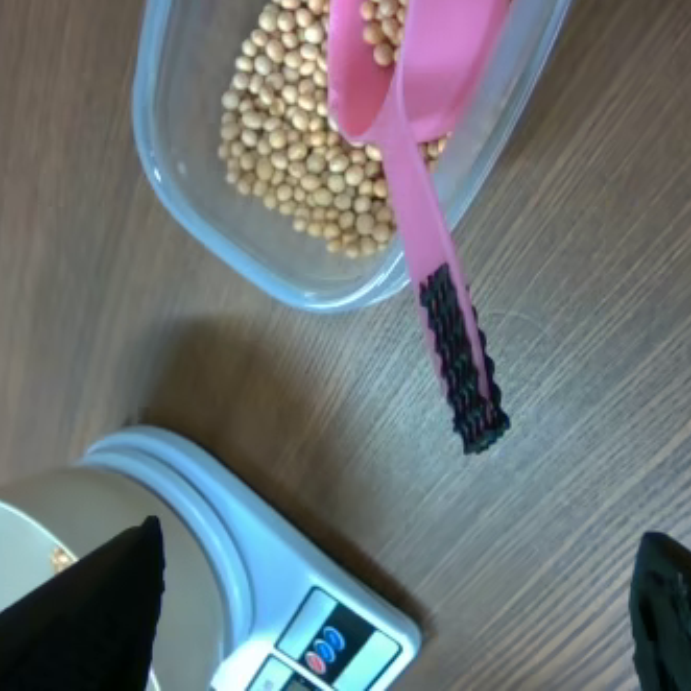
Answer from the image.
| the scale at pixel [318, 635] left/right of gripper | left |
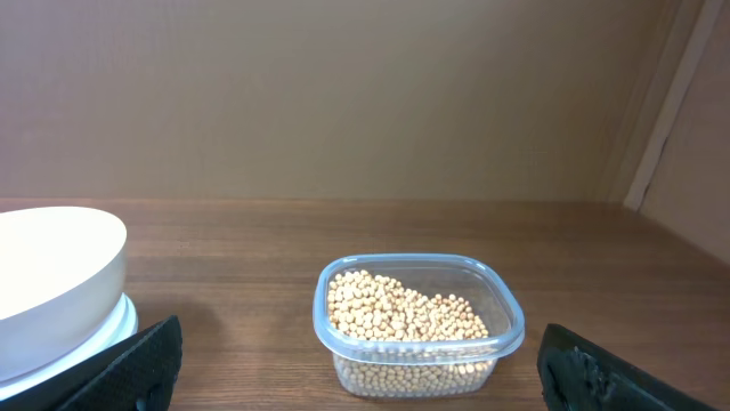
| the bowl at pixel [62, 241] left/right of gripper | left |
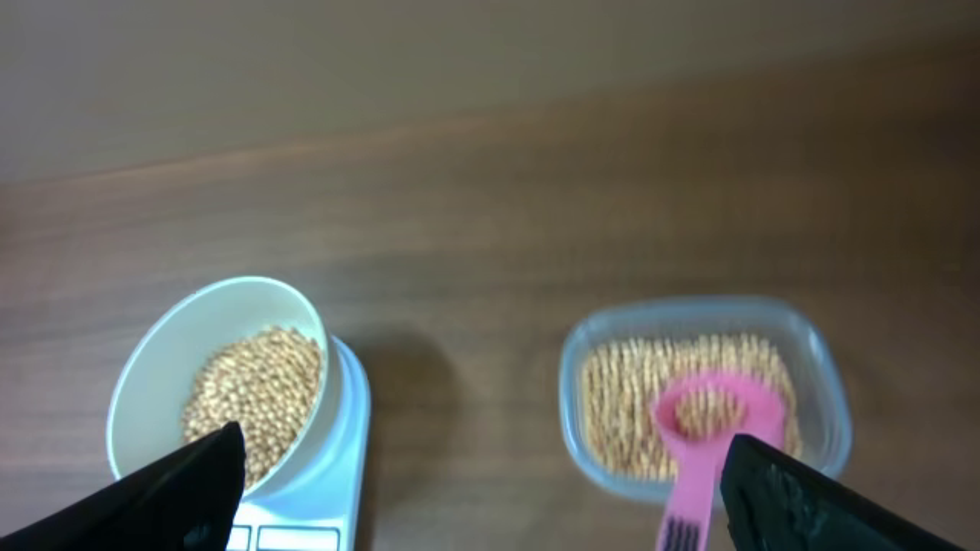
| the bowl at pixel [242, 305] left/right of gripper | left |
